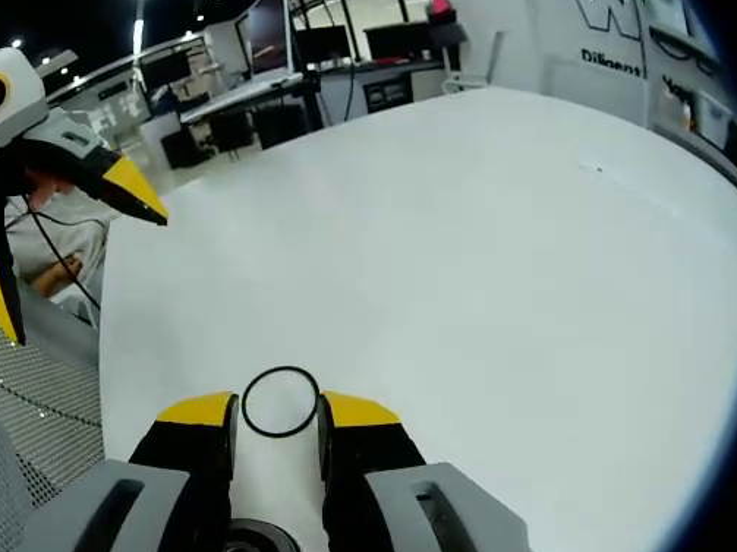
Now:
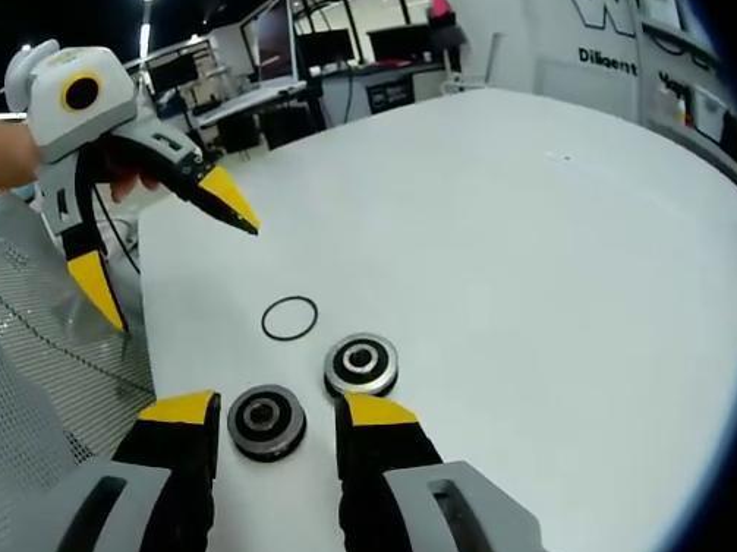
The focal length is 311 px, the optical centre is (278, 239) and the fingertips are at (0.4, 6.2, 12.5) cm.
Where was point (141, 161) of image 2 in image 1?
[54, 163]
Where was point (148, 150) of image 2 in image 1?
[58, 149]
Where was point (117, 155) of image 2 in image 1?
[34, 160]
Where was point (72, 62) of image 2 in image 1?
out of view
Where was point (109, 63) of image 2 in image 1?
[17, 62]
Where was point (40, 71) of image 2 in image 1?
out of view
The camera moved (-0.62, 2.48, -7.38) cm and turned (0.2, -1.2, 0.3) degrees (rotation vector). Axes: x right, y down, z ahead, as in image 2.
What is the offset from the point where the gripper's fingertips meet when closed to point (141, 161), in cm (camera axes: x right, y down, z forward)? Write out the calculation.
Same point in image 1: (54, 163)
Lens distortion: too large to triangulate
Depth by eye ≈ 20.0 cm
Right of the camera ≈ -9.7 cm
Down from the camera ≈ -5.5 cm
Offset = (right, down, depth) - fingertips = (-9.7, -5.5, 20.0) - (0.4, 6.2, 12.5) = (-10.1, -11.7, 7.5) cm
Between the fingers? no
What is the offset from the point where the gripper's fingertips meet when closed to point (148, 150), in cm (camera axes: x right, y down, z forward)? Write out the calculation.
Same point in image 1: (58, 149)
Lens distortion: too large to triangulate
Depth by eye ≈ 19.2 cm
Right of the camera ≈ -8.8 cm
Down from the camera ≈ -6.1 cm
Offset = (right, down, depth) - fingertips = (-8.8, -6.1, 19.2) - (0.4, 6.2, 12.5) = (-9.2, -12.3, 6.7) cm
Between the fingers? no
